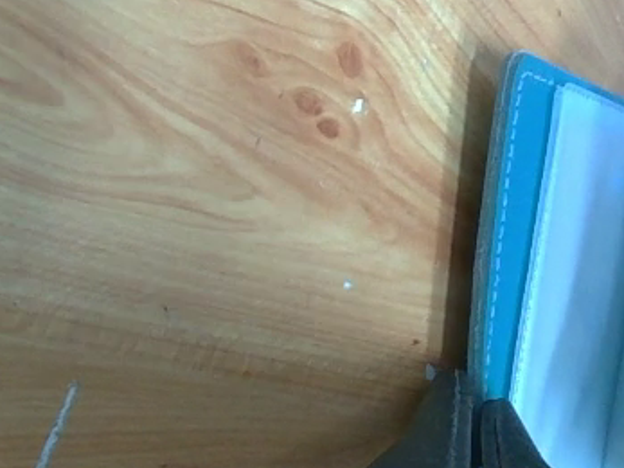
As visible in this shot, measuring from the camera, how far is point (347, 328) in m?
0.130

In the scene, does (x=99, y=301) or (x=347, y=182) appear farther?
(x=347, y=182)

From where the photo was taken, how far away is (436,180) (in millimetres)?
141

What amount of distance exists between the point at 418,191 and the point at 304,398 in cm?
4.1

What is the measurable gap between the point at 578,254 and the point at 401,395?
5.2 cm

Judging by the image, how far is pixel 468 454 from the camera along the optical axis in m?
0.110

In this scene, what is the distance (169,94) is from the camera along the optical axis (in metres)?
0.107

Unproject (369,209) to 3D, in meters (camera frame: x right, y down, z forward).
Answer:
(0.010, -0.004, 0.131)

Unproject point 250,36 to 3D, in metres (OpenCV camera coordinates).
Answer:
(-0.008, -0.027, 0.114)

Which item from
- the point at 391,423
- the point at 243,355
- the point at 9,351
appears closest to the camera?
the point at 9,351

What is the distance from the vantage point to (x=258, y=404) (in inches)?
4.72

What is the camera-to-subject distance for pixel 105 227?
103mm

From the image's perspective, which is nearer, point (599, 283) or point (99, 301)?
point (99, 301)

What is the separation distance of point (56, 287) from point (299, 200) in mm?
37

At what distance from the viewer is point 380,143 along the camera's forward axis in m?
0.132

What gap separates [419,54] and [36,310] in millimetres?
74

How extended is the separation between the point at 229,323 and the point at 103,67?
0.037m

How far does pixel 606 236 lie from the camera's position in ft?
0.546

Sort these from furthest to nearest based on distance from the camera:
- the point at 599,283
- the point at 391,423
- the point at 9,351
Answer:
the point at 599,283, the point at 391,423, the point at 9,351

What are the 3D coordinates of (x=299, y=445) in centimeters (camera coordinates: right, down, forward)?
(-0.2, 3.4, 12.6)

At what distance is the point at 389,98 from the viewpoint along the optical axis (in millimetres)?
132

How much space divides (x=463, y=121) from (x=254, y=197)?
0.157 ft

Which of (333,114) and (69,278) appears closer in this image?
(69,278)
